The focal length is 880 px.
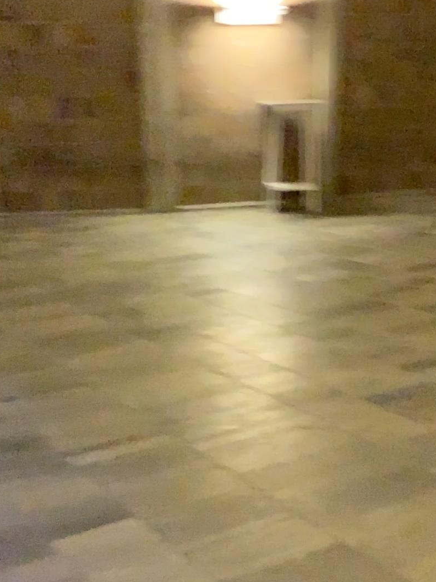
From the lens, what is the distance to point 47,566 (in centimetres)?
253

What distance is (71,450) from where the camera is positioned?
3362 mm

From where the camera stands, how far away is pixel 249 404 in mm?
3790

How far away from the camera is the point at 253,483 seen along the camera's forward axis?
305 centimetres

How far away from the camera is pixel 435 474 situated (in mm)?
3073

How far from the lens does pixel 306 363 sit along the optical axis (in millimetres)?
4326

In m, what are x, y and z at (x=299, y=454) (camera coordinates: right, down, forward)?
(0.30, 0.61, 3.28)

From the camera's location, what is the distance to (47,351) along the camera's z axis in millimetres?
4643

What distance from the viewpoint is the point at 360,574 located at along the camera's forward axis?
2.46 m

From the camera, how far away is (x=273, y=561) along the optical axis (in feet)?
8.31
